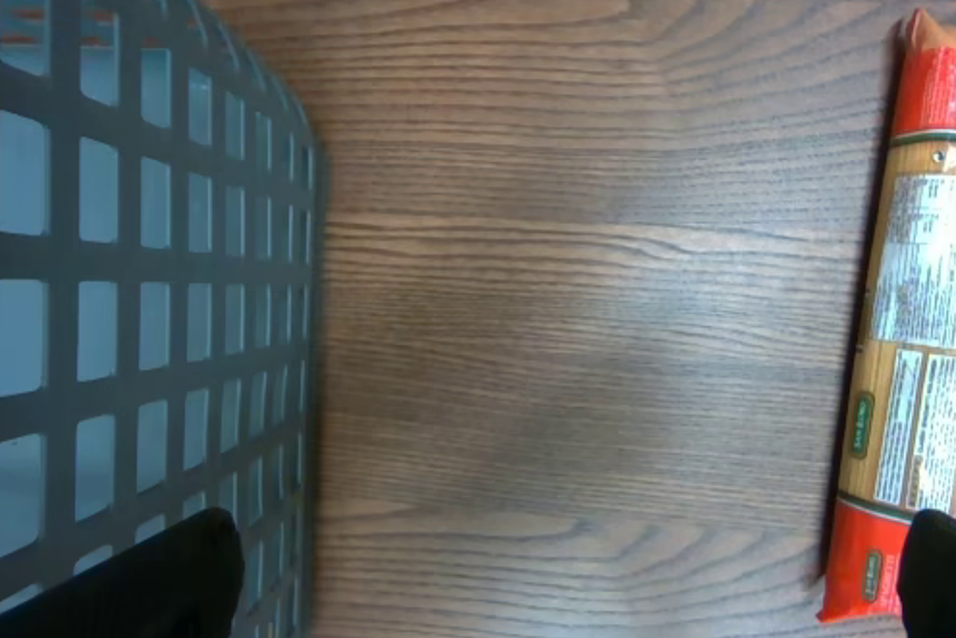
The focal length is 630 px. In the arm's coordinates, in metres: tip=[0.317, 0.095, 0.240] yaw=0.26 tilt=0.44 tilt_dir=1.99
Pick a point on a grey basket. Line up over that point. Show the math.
Grey basket: pixel (130, 166)
Where the gripper would land: (592, 377)
Gap right in the picture ≈ -0.137 m
Gap up in the picture ≈ 0.079 m
Picture right, in the arm's axes = (cos(yaw), sin(yaw)) = (cos(0.26), sin(0.26)) = (0.966, 0.257)
Picture up, in the arm's axes = (-sin(yaw), cos(yaw)) = (-0.257, 0.966)
Move = gap right * picture right + gap up * picture up = -0.137 * (0.966, 0.257) + 0.079 * (-0.257, 0.966) = (-0.153, 0.041) m
Goal = tip + move = (0.317, 0.095) + (-0.153, 0.041) = (0.164, 0.136) m
Length of the move = sqrt((-0.153)^2 + 0.041^2) = 0.158 m
Lined up already (within 0.02 m)? 0.158 >= 0.02, so no
